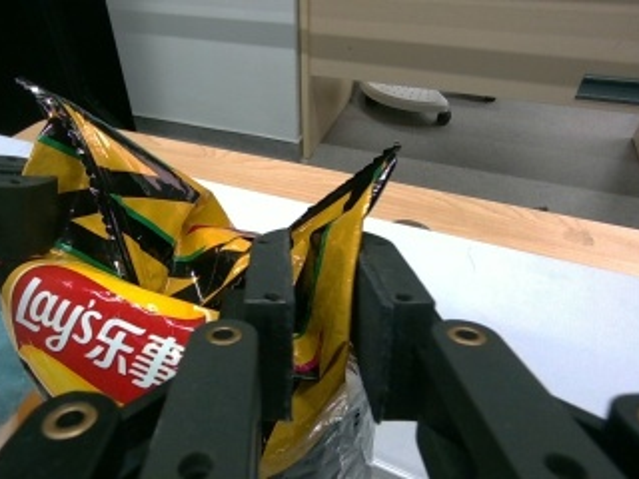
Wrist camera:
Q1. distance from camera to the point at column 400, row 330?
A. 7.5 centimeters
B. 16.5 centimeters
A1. A

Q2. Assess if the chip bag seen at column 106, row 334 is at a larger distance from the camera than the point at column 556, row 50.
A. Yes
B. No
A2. B

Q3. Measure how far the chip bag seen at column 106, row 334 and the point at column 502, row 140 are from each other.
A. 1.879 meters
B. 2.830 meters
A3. A

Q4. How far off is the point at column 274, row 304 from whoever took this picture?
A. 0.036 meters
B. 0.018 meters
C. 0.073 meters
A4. C

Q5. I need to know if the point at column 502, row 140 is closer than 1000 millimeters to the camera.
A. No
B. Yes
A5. A

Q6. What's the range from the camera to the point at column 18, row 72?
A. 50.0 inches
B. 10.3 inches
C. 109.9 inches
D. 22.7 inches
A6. A

